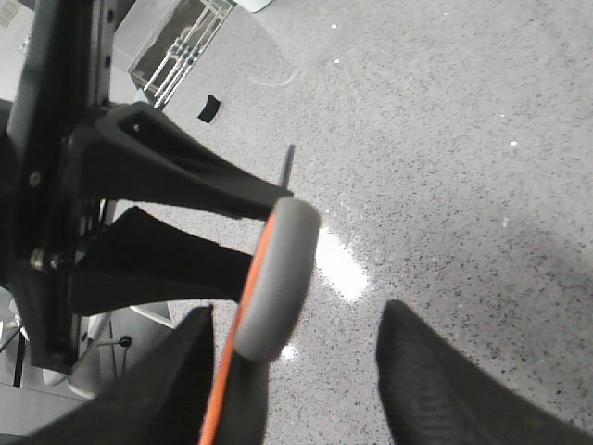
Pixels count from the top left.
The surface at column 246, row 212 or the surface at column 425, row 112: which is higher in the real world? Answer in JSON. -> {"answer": "surface at column 246, row 212"}
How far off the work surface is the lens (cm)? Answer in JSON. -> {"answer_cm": 30}
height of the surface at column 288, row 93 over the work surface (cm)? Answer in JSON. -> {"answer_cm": 0}
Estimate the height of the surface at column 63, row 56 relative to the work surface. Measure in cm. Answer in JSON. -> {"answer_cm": 29}
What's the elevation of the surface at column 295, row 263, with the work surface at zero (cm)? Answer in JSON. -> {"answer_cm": 24}
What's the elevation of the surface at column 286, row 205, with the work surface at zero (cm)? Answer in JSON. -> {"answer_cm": 24}
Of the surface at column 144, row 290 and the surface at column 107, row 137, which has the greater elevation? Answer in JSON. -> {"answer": "surface at column 107, row 137"}
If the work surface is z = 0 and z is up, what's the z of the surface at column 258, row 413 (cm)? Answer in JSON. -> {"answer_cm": 23}
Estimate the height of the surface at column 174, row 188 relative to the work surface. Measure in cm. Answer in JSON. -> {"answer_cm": 24}
